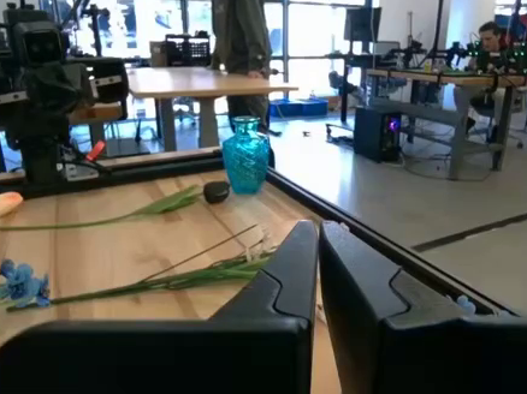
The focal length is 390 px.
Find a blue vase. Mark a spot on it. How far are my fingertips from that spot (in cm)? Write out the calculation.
Where the fingertips would meet: at (326, 240), depth ≈ 10.9 cm
Blue vase: at (246, 148), depth ≈ 63.8 cm
Forward = object depth - fingertip depth = 63.8 - 10.9 = 52.9 cm
Right of the fingertips ≈ -7.9 cm
Down from the fingertips ≈ -6.0 cm
Total distance = √(forward² + right² + down²) = √(52.9² + (-7.9)² + (-6.0)²) = 53.8 cm
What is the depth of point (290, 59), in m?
4.950
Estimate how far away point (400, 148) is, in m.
3.768
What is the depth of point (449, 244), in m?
2.235
